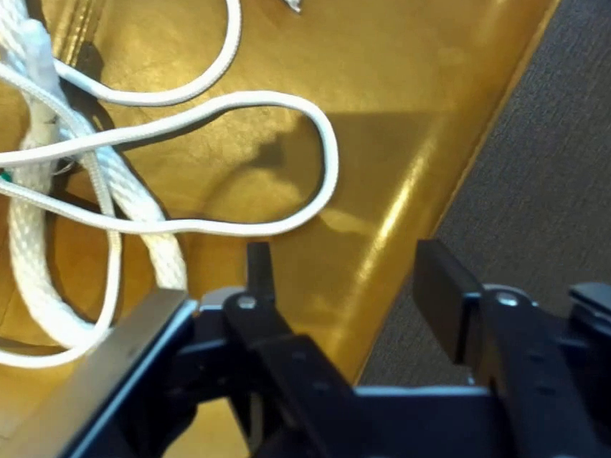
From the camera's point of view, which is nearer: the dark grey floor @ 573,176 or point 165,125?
Point 165,125
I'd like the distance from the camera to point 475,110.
29.8 centimetres
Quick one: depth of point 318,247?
29.6 centimetres
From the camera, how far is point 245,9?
26.1 centimetres
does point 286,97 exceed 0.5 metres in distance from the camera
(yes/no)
No
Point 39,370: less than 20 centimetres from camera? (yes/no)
No
